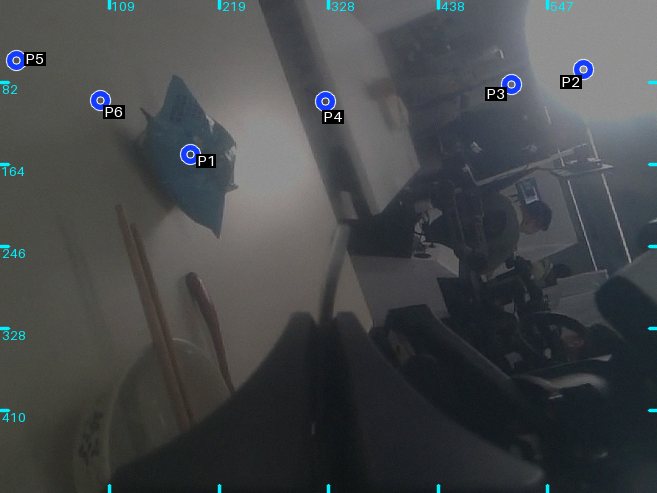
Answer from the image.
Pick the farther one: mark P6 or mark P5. mark P6
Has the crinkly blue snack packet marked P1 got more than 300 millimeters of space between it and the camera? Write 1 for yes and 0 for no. 1
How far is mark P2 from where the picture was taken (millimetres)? 2315
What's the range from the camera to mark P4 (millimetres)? 1324
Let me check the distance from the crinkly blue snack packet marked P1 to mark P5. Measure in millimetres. 136
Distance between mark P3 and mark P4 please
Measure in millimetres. 2162
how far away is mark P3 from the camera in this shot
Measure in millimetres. 3095
